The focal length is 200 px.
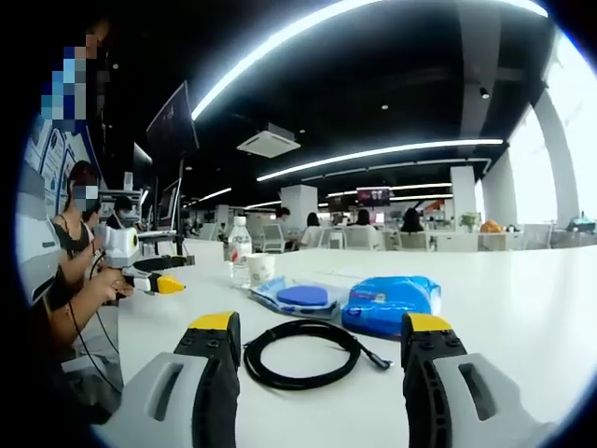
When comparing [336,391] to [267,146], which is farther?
[267,146]

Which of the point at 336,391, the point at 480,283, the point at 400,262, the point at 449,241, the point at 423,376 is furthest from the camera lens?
the point at 449,241

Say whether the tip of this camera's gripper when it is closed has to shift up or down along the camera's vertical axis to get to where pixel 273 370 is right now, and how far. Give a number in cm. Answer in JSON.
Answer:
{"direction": "down", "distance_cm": 9.5}

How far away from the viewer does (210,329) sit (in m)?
0.08

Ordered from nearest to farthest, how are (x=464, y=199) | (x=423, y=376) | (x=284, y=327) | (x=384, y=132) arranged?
1. (x=423, y=376)
2. (x=284, y=327)
3. (x=384, y=132)
4. (x=464, y=199)

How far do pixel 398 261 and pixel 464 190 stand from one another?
5.09m

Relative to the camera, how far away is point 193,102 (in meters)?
2.16

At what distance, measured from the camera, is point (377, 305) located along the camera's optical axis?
253mm

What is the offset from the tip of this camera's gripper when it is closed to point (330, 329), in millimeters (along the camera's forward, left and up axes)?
(111, -7, -81)

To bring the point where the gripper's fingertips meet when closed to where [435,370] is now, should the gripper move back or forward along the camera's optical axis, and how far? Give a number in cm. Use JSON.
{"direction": "back", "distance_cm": 8.1}

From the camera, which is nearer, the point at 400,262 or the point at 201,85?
the point at 400,262

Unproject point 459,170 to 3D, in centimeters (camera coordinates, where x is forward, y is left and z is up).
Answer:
(422.0, -387.9, 154.7)

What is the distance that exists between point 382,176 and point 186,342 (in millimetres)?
5653

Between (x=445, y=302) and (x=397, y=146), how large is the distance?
4279mm

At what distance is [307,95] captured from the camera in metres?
2.56

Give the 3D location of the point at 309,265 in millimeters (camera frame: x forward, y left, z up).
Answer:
(771, 30, -151)

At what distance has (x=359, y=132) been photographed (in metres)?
3.62

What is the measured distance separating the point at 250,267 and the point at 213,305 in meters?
0.13

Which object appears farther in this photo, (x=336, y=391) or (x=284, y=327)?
(x=284, y=327)

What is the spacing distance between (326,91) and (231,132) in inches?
78.73

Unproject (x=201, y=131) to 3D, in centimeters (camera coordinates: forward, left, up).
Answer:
(305.8, 226.2, 187.6)

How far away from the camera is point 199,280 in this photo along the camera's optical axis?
1.640 feet

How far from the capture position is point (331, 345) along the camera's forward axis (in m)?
0.22

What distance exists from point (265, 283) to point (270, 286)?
0.050 feet

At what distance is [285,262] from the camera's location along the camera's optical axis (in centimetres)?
84.0

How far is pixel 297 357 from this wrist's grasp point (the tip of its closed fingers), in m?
0.12

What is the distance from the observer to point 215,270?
64.8 centimetres
